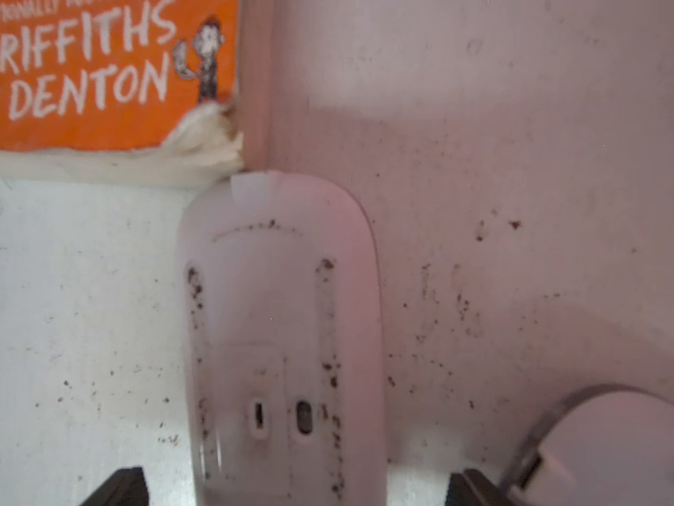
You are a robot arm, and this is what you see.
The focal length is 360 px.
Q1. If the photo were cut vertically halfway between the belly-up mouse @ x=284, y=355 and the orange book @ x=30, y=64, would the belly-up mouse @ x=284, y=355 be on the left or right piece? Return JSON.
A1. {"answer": "right"}

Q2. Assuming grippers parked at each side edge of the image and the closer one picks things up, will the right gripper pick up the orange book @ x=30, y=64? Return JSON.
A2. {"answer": "no"}

